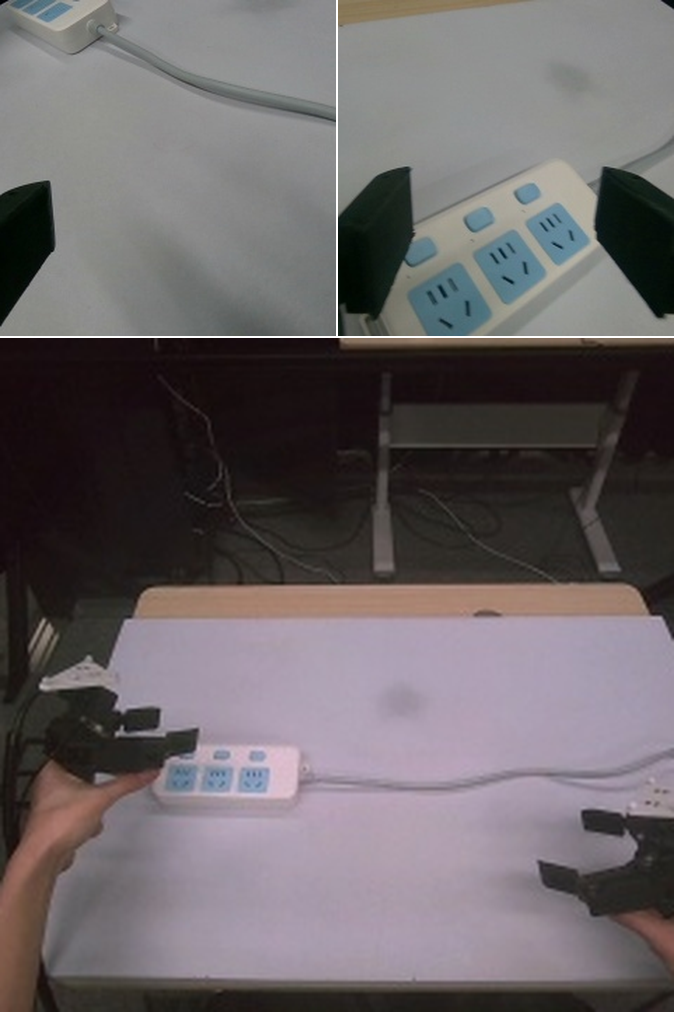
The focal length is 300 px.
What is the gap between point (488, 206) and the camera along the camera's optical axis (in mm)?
199

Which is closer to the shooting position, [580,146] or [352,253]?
[352,253]

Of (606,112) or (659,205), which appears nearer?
(659,205)

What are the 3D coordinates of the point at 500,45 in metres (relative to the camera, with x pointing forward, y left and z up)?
(0.363, 0.007, 0.146)

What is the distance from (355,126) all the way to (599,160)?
0.729 ft

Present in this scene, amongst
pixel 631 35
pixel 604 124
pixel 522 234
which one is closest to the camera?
pixel 522 234

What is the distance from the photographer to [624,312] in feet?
0.72

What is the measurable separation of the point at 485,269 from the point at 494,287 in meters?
0.01

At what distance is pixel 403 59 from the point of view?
0.30 metres

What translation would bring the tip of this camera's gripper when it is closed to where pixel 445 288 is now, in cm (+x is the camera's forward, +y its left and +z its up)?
(4.6, 3.2, -5.7)

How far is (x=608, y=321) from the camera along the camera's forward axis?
0.21 m

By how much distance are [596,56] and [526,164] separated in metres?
0.23

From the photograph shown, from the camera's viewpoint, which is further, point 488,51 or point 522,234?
point 488,51

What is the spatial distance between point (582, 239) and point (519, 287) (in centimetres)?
5.8

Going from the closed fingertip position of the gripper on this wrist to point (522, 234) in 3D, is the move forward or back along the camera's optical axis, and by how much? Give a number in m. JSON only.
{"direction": "forward", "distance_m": 0.080}

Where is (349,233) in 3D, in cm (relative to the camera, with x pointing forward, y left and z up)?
(6.3, 3.4, -1.4)

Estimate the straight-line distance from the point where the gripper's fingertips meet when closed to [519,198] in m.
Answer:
0.10

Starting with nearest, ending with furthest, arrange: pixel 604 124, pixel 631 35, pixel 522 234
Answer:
1. pixel 522 234
2. pixel 604 124
3. pixel 631 35

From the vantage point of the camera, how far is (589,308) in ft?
0.70

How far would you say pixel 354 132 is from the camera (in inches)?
9.14

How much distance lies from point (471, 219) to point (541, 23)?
335 millimetres

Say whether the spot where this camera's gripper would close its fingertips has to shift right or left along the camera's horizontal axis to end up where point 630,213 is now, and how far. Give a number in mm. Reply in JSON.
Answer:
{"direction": "right", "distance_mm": 34}

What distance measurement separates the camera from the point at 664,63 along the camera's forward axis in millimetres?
457

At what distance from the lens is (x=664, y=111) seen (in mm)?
386

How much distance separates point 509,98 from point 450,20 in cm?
13.8

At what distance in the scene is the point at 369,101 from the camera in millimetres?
254

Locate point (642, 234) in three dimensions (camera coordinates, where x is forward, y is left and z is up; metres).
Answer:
(0.081, -0.035, -0.017)
